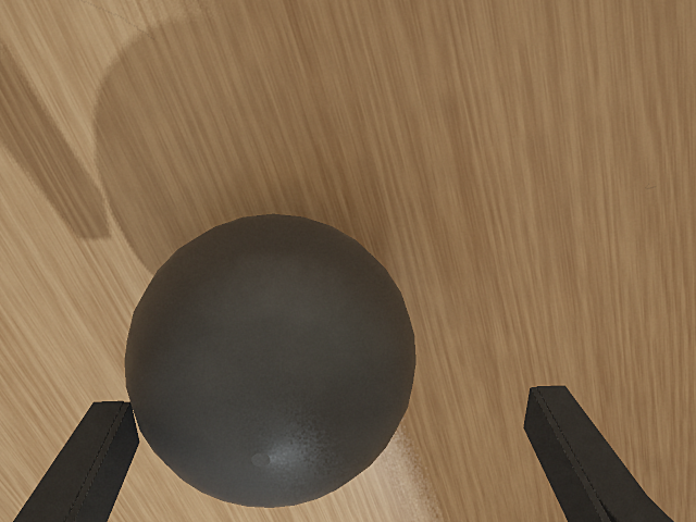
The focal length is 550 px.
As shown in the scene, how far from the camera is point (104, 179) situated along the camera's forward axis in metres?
0.124

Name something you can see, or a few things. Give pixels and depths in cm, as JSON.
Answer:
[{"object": "ball", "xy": [270, 361], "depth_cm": 8.4}]

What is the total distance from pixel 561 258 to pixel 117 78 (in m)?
0.110

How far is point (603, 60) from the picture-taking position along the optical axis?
117 millimetres

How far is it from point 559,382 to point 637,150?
0.216 ft

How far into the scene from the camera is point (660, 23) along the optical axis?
4.52 inches

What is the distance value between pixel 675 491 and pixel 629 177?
110 mm

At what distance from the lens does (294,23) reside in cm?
11.2

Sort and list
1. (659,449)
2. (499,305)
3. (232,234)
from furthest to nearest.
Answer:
1. (659,449)
2. (499,305)
3. (232,234)

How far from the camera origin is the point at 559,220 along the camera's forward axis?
0.436 ft

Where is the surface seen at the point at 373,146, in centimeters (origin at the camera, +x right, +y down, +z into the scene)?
(0.6, -2.6, 12.3)

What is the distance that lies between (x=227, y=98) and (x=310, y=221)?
1.35 inches

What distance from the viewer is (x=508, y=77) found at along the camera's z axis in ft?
0.388

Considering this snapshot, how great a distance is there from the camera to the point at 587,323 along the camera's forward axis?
5.75 inches

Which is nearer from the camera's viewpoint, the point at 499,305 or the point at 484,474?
the point at 499,305

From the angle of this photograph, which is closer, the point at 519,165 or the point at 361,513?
the point at 519,165

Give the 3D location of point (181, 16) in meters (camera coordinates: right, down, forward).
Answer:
(-0.033, -0.049, 0.111)

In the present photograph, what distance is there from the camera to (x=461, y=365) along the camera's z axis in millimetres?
150
